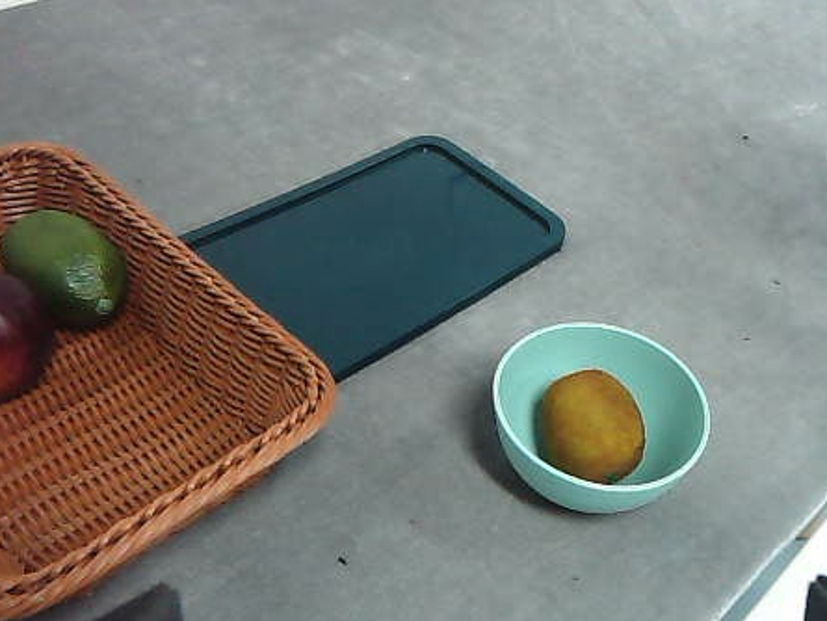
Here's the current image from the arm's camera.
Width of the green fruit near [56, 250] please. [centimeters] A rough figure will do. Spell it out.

Five centimetres

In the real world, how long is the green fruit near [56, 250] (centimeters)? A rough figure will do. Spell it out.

Seven centimetres

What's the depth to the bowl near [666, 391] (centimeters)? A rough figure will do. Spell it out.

Fifty centimetres

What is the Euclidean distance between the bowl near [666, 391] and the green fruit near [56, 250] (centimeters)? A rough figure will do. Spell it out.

Thirty-five centimetres

